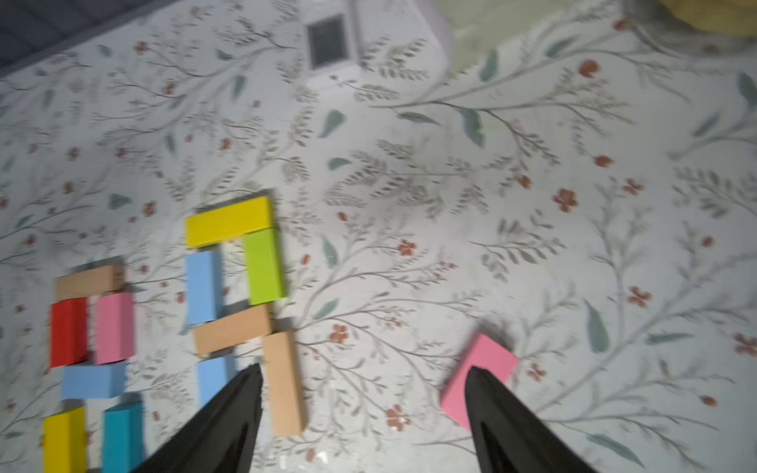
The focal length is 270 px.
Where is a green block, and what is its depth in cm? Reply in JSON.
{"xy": [261, 242], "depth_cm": 24.1}
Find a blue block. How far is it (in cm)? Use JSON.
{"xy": [203, 263], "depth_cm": 24.9}
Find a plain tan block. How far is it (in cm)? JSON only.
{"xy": [248, 324], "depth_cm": 23.3}
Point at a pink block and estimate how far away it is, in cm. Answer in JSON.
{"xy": [114, 336], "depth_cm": 25.8}
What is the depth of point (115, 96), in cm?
32.3
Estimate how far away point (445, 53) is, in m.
0.24
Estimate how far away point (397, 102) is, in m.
0.25
